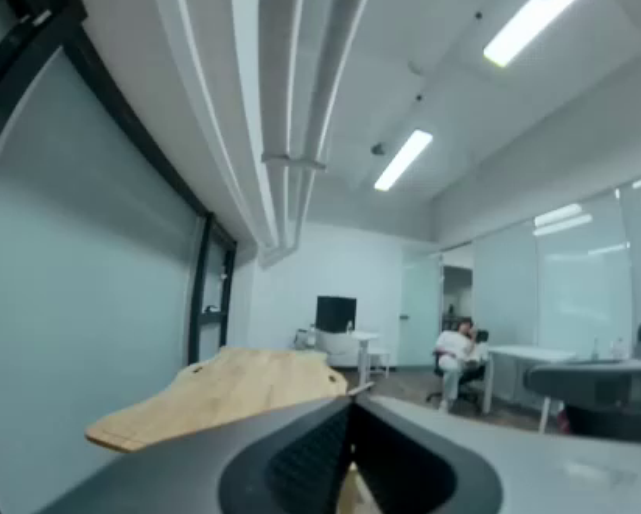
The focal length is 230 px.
Q1. Report the depth value at the point at <462, 95>. Report lengths in cm.
A1. 212 centimetres

Q2. Tell me whether the point at <304, 86> is closer to the camera than the table @ <223, 390>. (Y/N)
A2. N

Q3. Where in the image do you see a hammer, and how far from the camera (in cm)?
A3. Not in the image

